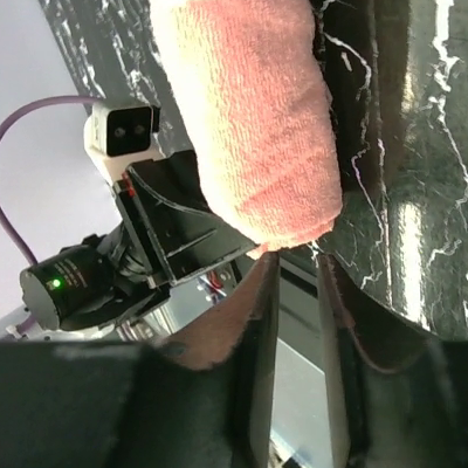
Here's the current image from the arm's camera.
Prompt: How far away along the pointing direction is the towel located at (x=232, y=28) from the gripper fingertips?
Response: Around 12.9 centimetres to go.

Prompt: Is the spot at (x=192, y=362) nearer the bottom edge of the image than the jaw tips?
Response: Yes.

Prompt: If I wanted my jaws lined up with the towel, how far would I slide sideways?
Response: Roughly 3.3 centimetres to the left.

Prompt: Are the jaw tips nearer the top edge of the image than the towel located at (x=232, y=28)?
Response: No.

